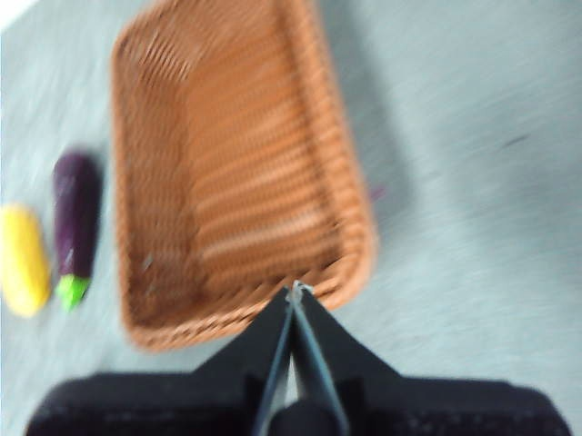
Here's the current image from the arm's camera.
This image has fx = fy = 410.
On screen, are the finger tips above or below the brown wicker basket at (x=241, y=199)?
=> Below
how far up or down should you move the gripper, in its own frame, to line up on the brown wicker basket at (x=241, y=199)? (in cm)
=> Down 3.3 centimeters
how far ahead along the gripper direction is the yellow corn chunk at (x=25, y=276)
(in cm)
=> About 24.5 centimeters
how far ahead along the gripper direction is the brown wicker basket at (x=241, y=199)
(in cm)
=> About 19.4 centimeters
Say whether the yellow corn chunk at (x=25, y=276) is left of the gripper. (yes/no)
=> Yes
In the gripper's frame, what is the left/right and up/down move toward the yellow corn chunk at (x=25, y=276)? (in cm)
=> Left 27.1 centimeters; down 13.1 centimeters
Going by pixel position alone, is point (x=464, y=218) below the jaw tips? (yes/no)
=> No
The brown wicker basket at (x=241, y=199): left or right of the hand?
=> Left
